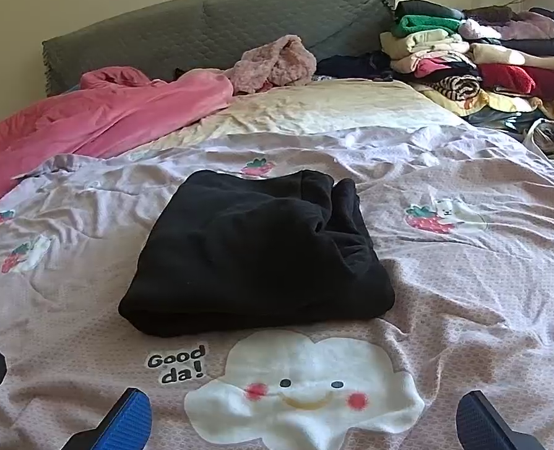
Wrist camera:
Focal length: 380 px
Q: How much distance separates the camera from point (337, 205)? Use a full sentence.
A: Point (337, 205) appears at a camera distance of 36.9 centimeters.
Q: camera distance: point (363, 27) less than point (493, 76)?
A: No
Q: Does point (12, 377) fall at a range of less than 20 centimeters from the camera?
A: No
Q: What distance is point (322, 398) from the camera at? Use a full sentence.
A: In camera coordinates, point (322, 398) has a depth of 21.4 centimeters.
Q: what depth is point (235, 392) at
Use a full sentence.
A: The photo places point (235, 392) at a depth of 22.7 centimeters.
Q: Checking: how far is point (397, 379) from my camera right now? Use a full sentence.
A: From the viewpoint of this photo, point (397, 379) is 21.5 centimeters away.
